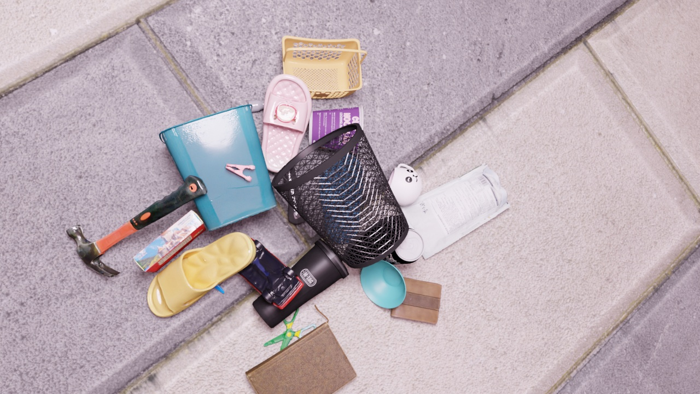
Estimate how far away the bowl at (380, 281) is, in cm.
117.8
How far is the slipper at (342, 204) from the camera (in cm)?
118.8
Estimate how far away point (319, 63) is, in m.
1.099
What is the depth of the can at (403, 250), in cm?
115.8
